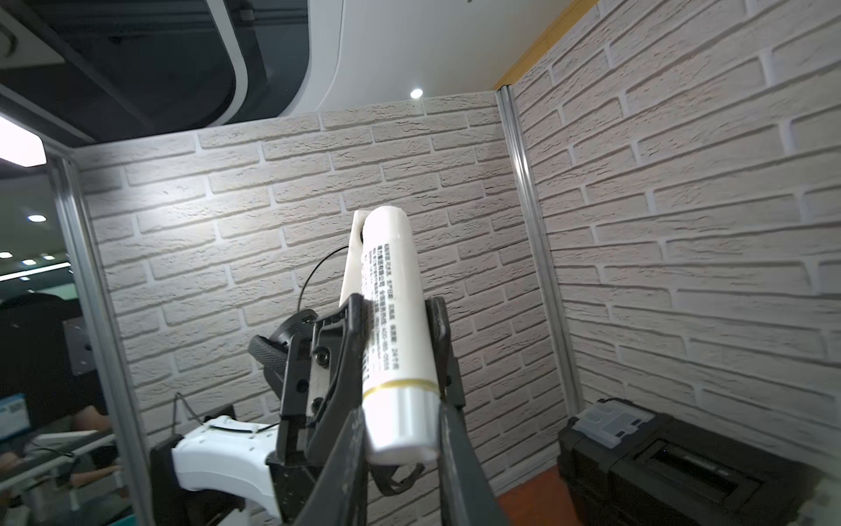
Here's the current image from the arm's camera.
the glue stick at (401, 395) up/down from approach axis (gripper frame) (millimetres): up: 19
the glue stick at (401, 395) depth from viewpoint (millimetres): 83
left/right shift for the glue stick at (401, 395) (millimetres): left: 2
